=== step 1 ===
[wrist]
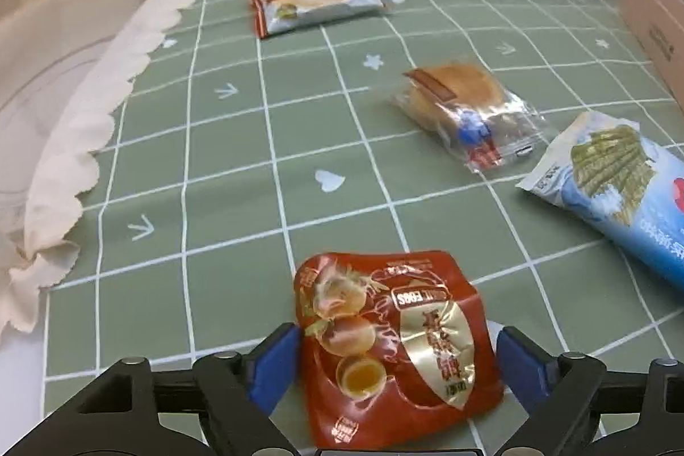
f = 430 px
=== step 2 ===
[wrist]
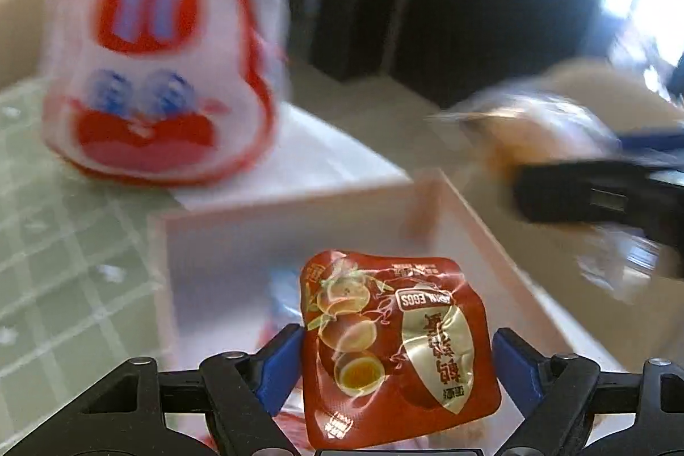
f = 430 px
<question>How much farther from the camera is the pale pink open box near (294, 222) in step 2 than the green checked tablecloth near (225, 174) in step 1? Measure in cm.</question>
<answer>5.3 centimeters</answer>
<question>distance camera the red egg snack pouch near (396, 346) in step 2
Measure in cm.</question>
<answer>approximately 13.0 centimeters</answer>
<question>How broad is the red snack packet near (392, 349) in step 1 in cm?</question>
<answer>approximately 6.0 centimeters</answer>
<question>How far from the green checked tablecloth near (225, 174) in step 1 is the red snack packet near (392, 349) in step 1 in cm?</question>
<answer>approximately 14.0 centimeters</answer>
